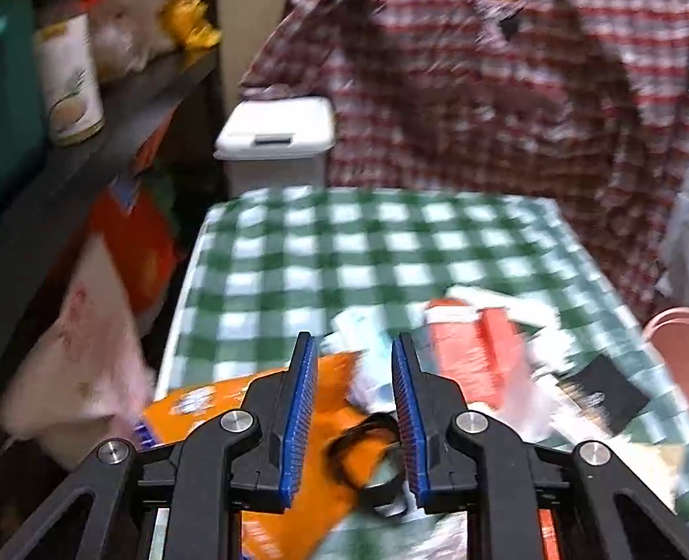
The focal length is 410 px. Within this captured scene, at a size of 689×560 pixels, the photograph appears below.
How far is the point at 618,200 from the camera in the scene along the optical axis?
1.963ft

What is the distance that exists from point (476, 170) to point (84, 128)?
0.73m

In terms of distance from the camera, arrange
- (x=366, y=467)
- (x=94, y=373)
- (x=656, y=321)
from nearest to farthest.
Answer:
1. (x=366, y=467)
2. (x=94, y=373)
3. (x=656, y=321)

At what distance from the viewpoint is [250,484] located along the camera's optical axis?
0.218ft

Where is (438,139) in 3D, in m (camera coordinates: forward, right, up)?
(0.796, 0.194, 0.288)

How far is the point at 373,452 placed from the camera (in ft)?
0.78

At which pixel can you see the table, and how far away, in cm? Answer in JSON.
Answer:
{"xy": [396, 234], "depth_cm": 47.4}

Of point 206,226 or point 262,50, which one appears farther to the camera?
point 262,50

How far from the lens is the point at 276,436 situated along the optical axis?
78 millimetres

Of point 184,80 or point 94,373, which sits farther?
point 184,80

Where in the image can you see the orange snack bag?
[223, 407]

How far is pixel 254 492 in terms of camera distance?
0.07 metres

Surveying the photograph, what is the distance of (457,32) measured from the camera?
2.118 ft

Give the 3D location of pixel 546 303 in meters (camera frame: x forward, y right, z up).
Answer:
(0.392, 0.211, -0.028)

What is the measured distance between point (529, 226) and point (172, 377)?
45.5cm

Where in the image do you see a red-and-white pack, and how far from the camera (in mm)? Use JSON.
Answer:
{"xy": [479, 347], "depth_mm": 294}

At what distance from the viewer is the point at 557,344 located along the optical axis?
1.065 feet

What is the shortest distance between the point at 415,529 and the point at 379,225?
0.34 m

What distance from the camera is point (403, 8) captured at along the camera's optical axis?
630 millimetres

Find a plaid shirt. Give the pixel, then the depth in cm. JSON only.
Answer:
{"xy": [502, 74], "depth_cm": 64.2}

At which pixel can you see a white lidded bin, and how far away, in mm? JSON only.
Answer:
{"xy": [279, 134], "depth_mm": 627}

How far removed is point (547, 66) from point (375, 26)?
0.33 metres
